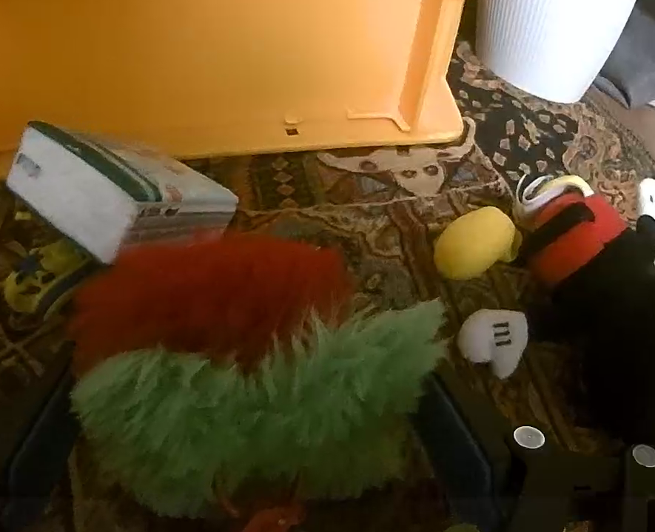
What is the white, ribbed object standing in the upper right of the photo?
It appears to be a white container with vertical ribbing, such as a bin or a planter.
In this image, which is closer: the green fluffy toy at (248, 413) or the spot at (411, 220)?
The green fluffy toy at (248, 413).
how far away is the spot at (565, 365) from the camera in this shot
6.5 in.
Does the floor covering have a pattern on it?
Yes, it is patterned.
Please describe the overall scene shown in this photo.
Several items lie on a dark patterned rug, including a fluffy red and green object between the gripper's dark jaws and a plush toy in black, red and yellow on the right. A box-like object with a white side rests on the left. A large yellow-orange plastic object spans the top, with a white ribbed container in the upper right.
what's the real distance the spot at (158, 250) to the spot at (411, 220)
5.1 in.
